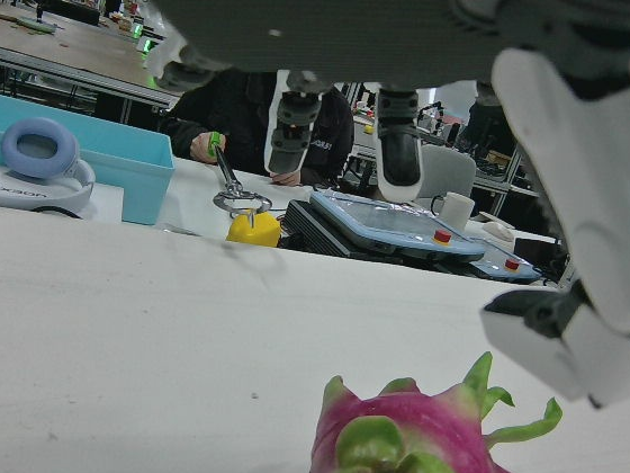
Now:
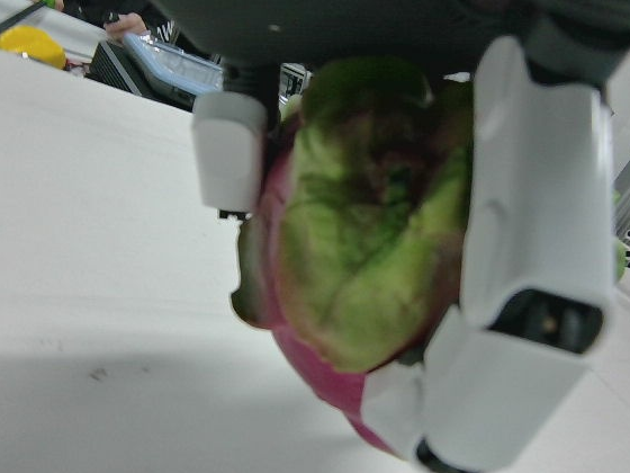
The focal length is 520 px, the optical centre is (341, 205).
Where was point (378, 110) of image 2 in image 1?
out of view
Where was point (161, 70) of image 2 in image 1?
[358, 225]
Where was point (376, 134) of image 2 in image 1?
out of view
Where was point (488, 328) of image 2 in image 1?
on the gripper
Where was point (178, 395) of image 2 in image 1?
out of view
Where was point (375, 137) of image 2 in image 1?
out of view
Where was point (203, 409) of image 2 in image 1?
out of view
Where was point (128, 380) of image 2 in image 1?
out of view
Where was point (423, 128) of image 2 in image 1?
out of view
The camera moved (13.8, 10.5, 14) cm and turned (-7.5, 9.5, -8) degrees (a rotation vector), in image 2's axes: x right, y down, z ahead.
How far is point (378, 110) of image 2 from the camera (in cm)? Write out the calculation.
Same point in image 1: out of view, so can't triangulate
Depth ≈ 9.8 cm
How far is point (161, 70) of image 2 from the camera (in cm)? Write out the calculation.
Same point in image 1: (358, 225)
Lens distortion: small
Corrected for the turn = (358, 225) rotated by (7.5, -9.5, 8) degrees = (273, 153)
Shift in x = 273 − 161 = 112 px
Pixels from centre = 273 − 341 = -68 px
Depth = (focal length × move right − pixels from centre × move ahead) / shift = (520 × 13.8 − (-68) × 14) / 112 = (7176 − (-952)) / 112 = 8128 / 112 = 72.6 cm
